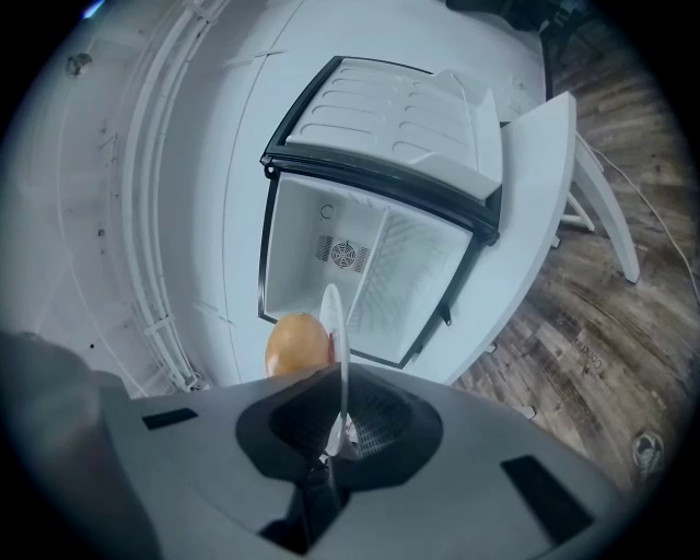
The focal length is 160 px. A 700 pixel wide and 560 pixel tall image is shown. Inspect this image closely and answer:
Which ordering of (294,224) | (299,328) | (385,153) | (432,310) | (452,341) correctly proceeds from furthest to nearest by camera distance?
(294,224) → (432,310) → (452,341) → (385,153) → (299,328)

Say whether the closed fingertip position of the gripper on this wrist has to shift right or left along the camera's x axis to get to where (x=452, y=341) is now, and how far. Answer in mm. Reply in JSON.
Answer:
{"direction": "right", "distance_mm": 228}

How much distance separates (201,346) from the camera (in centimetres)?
186.2

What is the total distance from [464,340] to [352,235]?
41.7 cm

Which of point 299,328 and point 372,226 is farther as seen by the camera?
point 372,226

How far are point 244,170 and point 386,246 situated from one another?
1.122m

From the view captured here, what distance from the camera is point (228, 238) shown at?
1128 mm

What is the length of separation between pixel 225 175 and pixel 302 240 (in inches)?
42.80

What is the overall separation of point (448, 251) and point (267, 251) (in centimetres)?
41.7

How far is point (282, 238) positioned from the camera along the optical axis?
0.395m

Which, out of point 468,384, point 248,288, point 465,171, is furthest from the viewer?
point 248,288

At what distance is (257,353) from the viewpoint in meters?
1.587

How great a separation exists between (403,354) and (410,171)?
16.36 inches

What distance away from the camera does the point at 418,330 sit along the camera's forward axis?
373mm

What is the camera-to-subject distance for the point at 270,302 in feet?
1.458

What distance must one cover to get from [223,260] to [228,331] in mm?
860

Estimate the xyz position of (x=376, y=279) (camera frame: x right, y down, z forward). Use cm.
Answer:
(10.3, -0.5, 56.0)

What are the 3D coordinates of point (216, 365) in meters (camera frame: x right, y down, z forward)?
(-2.027, 1.318, 2.005)

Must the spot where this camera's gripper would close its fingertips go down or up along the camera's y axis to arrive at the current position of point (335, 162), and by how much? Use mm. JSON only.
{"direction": "up", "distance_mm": 244}

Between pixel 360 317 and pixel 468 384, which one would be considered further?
pixel 468 384

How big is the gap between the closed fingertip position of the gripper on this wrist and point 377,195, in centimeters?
28.3

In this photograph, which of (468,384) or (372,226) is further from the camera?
(468,384)

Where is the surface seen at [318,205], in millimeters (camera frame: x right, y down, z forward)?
(-89, -242, 495)

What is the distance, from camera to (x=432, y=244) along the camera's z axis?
0.447 meters

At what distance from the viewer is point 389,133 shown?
234mm

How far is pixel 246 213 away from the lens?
1.024 meters

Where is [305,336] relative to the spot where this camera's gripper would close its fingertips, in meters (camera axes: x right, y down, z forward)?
(-0.029, -0.005, 0.032)
